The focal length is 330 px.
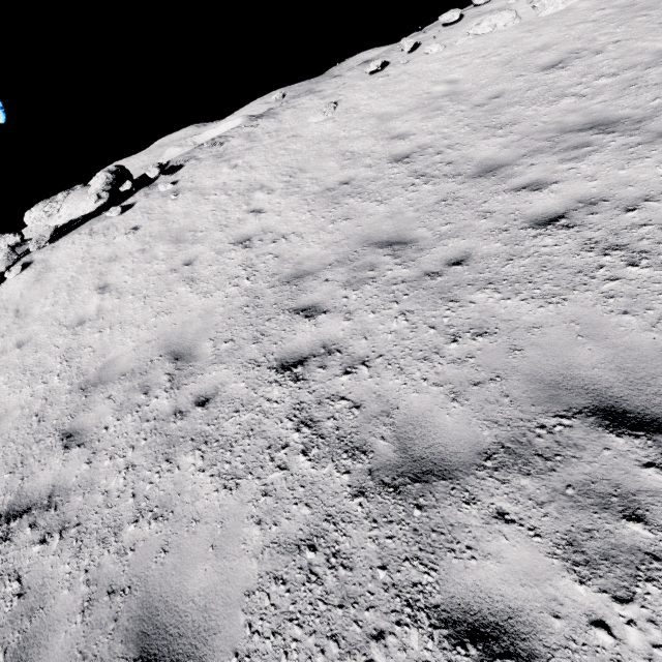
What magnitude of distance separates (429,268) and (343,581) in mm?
3949

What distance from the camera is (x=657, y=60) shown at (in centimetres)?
634

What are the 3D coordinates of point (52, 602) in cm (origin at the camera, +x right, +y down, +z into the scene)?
(-283, 275, 336)

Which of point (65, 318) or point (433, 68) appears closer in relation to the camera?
point (65, 318)

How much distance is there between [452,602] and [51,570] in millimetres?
4203

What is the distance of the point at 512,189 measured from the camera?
18.0 ft

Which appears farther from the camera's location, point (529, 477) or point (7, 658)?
point (7, 658)

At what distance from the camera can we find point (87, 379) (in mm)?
6125

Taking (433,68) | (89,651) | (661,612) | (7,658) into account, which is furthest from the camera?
(433,68)

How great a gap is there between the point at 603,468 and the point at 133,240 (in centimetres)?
1060

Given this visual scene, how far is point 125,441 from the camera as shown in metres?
4.66

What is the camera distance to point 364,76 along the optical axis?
11953mm

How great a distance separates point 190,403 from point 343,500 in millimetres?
2759

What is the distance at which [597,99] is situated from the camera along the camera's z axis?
6422 mm

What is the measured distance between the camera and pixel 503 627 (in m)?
2.05

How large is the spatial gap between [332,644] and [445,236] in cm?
514

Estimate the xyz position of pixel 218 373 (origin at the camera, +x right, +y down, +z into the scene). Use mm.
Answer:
(-1675, 641, 4941)

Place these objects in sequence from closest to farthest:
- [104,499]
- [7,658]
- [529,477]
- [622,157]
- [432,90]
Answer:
[529,477] → [7,658] → [104,499] → [622,157] → [432,90]

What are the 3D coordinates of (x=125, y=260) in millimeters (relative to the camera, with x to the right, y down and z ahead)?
(-5316, -1835, 8570)

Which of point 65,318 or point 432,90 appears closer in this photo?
point 65,318

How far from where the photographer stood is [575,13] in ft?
28.1

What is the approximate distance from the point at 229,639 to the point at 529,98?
10343 millimetres

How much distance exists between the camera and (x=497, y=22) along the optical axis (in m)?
9.98
